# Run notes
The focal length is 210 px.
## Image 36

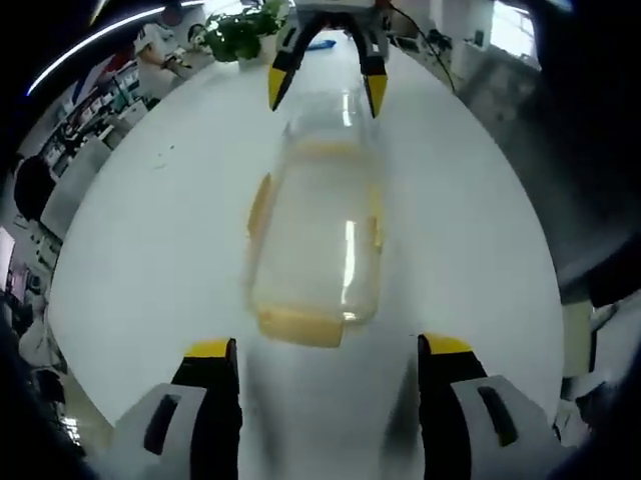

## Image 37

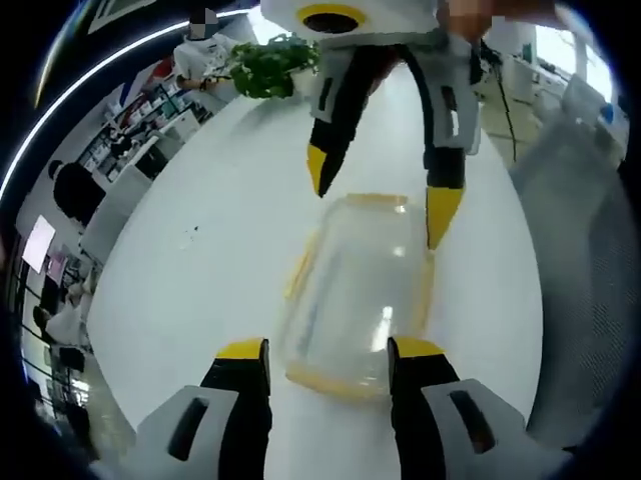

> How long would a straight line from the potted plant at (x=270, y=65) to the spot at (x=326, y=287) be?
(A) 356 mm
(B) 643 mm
B
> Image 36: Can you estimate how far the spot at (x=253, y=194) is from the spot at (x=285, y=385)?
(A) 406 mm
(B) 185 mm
B
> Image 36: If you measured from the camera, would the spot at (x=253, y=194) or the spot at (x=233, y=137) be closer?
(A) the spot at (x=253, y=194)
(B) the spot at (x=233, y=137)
A
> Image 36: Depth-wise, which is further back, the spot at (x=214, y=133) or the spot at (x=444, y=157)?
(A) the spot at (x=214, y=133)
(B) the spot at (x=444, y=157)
A
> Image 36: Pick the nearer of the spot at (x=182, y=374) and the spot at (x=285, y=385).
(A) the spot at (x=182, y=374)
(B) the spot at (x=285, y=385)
A
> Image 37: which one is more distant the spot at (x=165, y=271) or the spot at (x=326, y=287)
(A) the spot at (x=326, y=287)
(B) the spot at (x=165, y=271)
B
